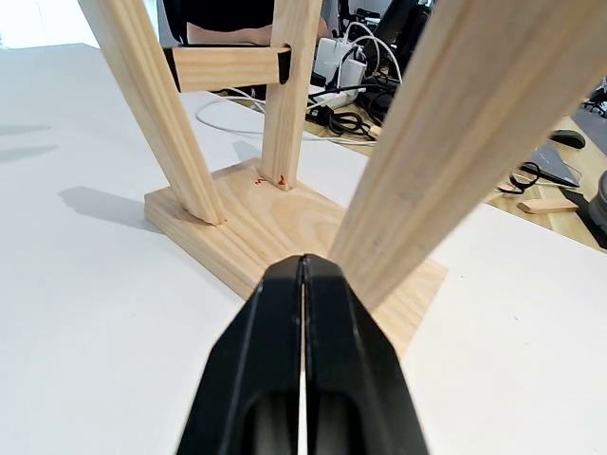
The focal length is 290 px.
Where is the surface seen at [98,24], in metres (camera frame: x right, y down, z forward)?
(-0.101, -0.109, 0.140)

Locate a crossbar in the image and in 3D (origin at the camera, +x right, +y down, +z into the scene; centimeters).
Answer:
(228, 68), at (-5.2, -12.2, 20.1)

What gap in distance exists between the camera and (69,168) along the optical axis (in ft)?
0.94

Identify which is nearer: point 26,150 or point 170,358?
point 170,358

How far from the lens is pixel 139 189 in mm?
284

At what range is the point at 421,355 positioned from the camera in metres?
0.21

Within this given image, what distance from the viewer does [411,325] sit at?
21.0 centimetres

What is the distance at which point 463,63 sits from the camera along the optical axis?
0.07 m

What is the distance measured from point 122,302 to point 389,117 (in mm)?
198

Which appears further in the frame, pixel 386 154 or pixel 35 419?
pixel 35 419

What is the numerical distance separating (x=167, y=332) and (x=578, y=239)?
536 mm

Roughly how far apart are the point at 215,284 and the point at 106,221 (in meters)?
0.11

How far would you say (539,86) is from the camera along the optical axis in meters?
0.07

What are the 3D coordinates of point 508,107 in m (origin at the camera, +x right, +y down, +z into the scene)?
(0.052, -0.035, 0.073)

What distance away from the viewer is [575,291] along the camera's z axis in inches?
12.07

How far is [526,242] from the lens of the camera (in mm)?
361

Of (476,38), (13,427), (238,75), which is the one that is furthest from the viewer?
(238,75)

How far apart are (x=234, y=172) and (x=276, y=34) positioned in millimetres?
126
